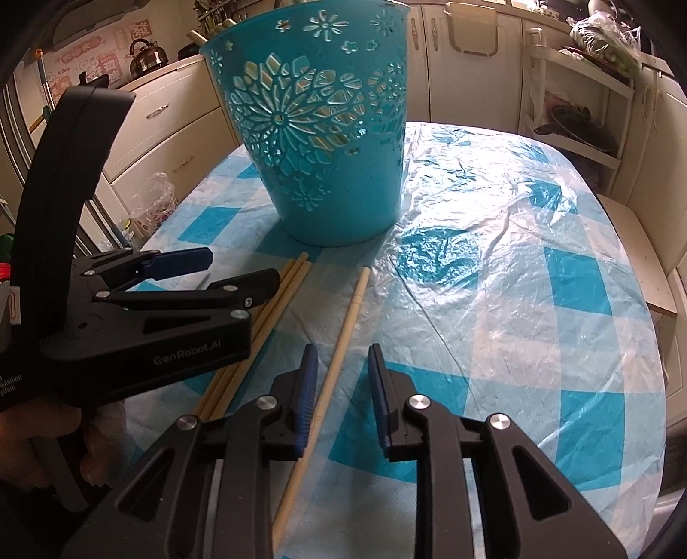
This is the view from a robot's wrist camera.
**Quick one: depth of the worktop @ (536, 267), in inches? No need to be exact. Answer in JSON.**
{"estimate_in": 6}

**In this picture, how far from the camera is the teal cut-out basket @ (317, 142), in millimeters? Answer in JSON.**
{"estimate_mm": 122}

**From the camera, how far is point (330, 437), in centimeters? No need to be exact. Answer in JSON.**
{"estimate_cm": 11}

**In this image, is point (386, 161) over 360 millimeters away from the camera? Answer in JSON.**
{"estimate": false}

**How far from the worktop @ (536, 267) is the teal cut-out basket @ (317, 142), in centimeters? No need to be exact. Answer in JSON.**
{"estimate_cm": 16}

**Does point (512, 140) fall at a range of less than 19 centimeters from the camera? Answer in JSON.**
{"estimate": false}

